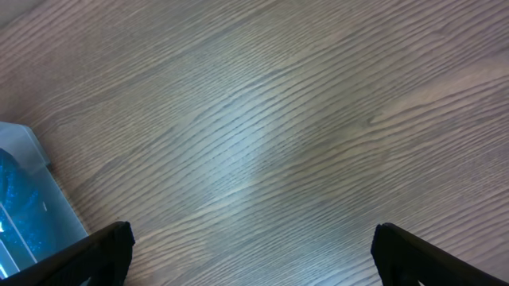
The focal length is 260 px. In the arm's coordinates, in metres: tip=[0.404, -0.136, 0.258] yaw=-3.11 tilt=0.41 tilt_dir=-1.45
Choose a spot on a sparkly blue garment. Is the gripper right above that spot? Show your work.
Sparkly blue garment: pixel (27, 214)
Going straight down, the gripper lands at: (260, 163)
Gap right in the picture ≈ -0.287 m
Gap up in the picture ≈ -0.062 m
Picture right, in the arm's axes = (cos(yaw), sin(yaw)) = (cos(-3.11), sin(-3.11)) = (-1.000, -0.032)
Picture up, in the arm's axes = (-sin(yaw), cos(yaw)) = (0.032, -1.000)
Move = gap right · picture right + gap up · picture up = -0.287 · (-1.000, -0.032) + (-0.062) · (0.032, -1.000) = (0.285, 0.071) m
Goal = tip + move = (0.404, -0.136) + (0.285, 0.071) = (0.689, -0.065) m
Distance to move = √(0.285² + 0.071²) = 0.294 m
Lined up (within 0.02 m)? 0.294 ≥ 0.02, so no
